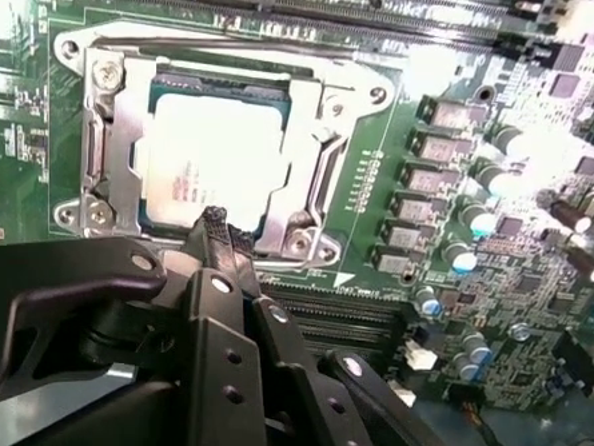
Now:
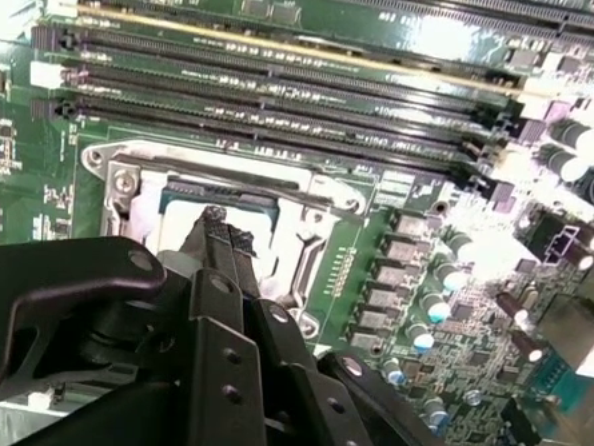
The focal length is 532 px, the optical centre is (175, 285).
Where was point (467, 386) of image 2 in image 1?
[514, 318]
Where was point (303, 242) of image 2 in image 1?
[320, 144]
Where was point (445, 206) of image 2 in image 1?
[490, 92]
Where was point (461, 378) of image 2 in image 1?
[506, 309]
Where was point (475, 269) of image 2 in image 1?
[527, 169]
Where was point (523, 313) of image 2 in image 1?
[586, 221]
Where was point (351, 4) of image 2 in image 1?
out of view
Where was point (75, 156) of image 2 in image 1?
[47, 48]
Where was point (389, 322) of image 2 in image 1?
[422, 242]
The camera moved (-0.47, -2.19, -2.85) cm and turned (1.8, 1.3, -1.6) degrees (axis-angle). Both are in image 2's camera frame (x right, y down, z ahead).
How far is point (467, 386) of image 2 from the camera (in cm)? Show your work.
In image 1: (514, 318)
Lens distortion: small
With the camera's turn undone = (514, 318) rotated by (-1.8, -1.3, 1.6) degrees = (497, 343)
Parallax in y = 343 - 386 = -43 px
Pixels from centre = 343 - 285 = 58 px
Depth = (focal length * move down - pixels from centre * move ahead) / parallax = (532 * (-2.19) - 58 * (-2.85)) / (-43) = (-1165.08 - (-165.3)) / (-43) = -999.78 / (-43) = 23.3 cm
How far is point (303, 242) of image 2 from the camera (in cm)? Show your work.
In image 1: (320, 144)
Lens distortion: small
With the camera's turn undone = (320, 144) rotated by (-1.8, -1.3, 1.6) degrees = (310, 166)
Parallax in y = 166 - 242 = -76 px
Pixels from centre = 166 - 285 = -119 px
Depth = (focal length * move down - pixels from centre * move ahead) / parallax = (532 * (-2.19) - (-119) * (-2.85)) / (-76) = (-1165.08 - 339.15) / (-76) = -1504.23 / (-76) = 19.8 cm
